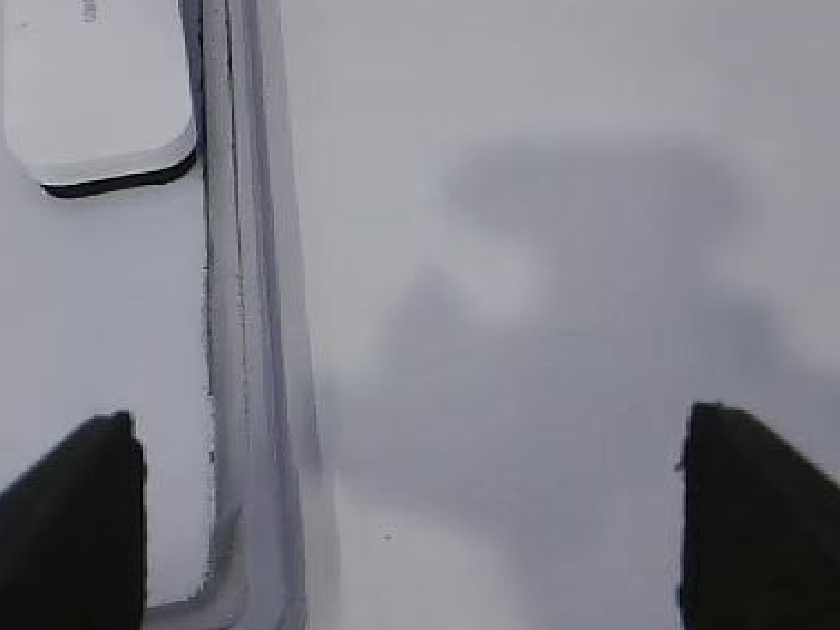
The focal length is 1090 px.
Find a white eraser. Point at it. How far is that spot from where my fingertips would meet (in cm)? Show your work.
Where the fingertips would meet: pixel (409, 479), depth ~ 12.1 cm
White eraser: pixel (99, 119), depth ~ 36.9 cm
Ahead = object depth - fingertip depth = 36.9 - 12.1 = 24.8 cm
Right of the fingertips ~ -10.7 cm
Down from the fingertips ~ -7.0 cm
Straight-line distance = sqrt(ahead**2 + right**2 + down**2) = sqrt(24.8**2 + (-10.7)**2 + (-7.0)**2) = 27.9 cm
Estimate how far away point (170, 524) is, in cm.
31.6
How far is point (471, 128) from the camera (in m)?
0.414
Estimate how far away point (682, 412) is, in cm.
34.3
